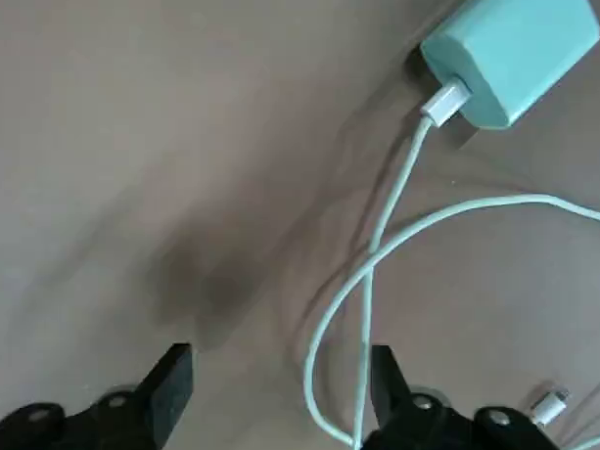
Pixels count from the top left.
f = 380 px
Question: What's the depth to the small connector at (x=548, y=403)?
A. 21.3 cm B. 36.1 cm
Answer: A

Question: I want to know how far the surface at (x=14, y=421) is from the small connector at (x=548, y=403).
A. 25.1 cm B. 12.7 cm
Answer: A

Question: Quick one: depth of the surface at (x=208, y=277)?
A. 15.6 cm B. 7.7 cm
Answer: A

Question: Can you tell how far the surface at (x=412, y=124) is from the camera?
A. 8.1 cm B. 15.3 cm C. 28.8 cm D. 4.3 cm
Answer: B

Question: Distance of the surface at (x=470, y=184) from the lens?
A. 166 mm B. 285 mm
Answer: A

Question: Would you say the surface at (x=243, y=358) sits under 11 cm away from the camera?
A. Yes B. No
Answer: B

